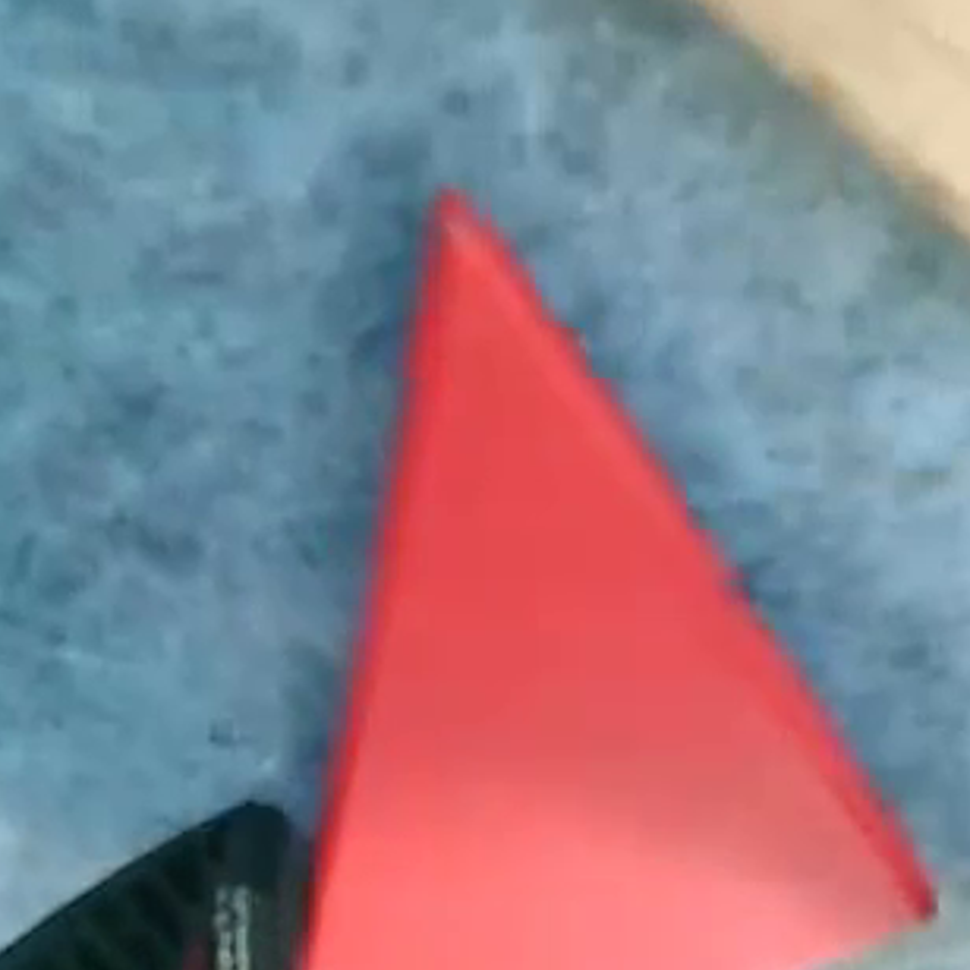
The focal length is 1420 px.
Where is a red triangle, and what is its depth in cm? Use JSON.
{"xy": [603, 829], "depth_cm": 10.7}
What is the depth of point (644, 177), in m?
0.091
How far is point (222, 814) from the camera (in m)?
0.115
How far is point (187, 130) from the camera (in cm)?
9.0
